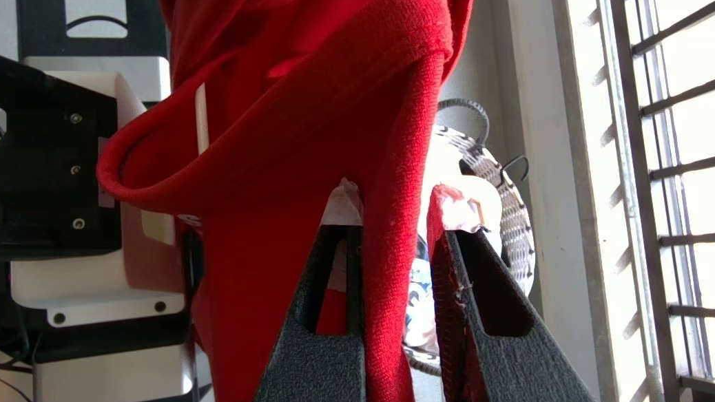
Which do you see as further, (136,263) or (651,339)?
(651,339)

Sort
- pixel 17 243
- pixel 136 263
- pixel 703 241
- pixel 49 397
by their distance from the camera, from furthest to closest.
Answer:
pixel 703 241 → pixel 49 397 → pixel 136 263 → pixel 17 243

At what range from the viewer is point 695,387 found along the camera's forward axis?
781 millimetres

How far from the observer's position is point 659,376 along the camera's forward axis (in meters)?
0.825

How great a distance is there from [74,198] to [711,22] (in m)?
0.990

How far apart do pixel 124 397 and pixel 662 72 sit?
104.7 centimetres

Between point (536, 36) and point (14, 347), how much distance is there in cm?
110.8

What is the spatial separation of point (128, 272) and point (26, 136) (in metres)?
0.093

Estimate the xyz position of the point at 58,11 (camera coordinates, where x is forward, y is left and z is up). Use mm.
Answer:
(496, 329, 209)

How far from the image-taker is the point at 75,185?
0.795 feet

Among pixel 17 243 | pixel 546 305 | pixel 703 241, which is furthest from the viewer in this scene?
pixel 546 305

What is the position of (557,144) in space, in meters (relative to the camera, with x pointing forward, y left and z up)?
(0.979, -0.440, 0.123)

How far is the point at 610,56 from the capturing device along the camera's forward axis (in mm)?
928

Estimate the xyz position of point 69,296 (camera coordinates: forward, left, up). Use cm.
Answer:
(26.9, 17.5, -5.8)

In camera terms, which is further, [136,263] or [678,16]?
[678,16]

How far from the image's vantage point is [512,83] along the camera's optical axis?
1.137 m

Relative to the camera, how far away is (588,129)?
90.6cm

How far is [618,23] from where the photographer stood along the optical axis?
917 mm

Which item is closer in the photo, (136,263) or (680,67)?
(136,263)

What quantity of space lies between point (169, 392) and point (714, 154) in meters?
0.917

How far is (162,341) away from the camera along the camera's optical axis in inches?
18.12

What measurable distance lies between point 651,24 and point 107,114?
101.1 centimetres

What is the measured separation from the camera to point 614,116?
36.17 inches
